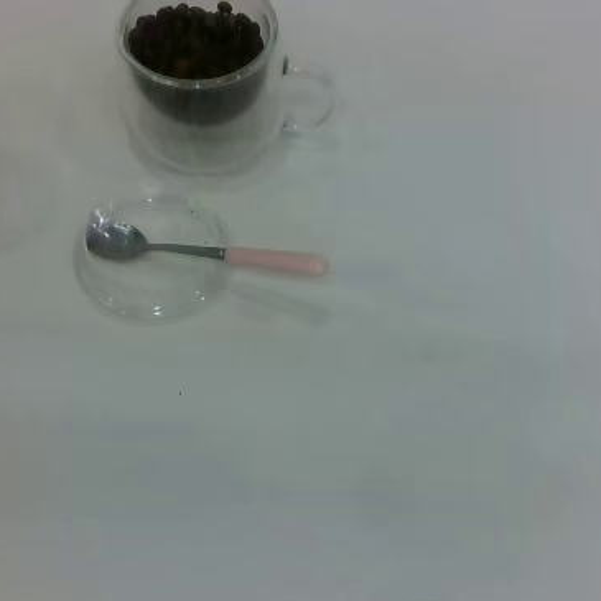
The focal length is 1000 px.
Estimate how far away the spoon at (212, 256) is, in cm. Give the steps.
True span ≈ 12.4 cm
Opposite edges: (85, 232), (302, 274)
Apparent span = √((302 - 85)² + (274 - 232)²) = 221 px
Depth = focal length × true span / apparent span = 1000 × 12.4 / 221 = 56.1 cm
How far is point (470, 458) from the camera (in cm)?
50.5
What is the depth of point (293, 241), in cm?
56.9
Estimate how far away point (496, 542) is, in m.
0.483
